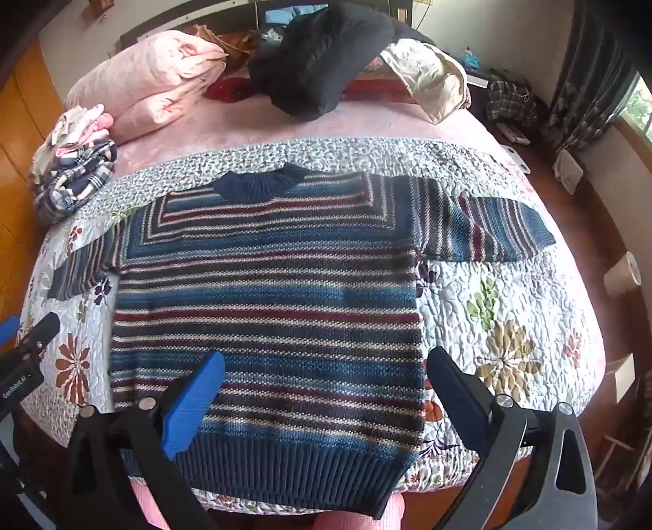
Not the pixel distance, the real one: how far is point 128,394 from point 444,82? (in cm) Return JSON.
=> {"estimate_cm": 100.6}
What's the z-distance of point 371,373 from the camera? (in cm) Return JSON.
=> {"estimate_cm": 29.7}
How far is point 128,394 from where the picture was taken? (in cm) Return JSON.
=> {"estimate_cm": 27.5}
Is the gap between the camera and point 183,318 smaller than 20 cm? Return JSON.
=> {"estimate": false}
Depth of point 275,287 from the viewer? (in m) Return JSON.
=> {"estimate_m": 0.357}
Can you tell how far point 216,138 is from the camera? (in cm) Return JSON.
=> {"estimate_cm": 57.3}
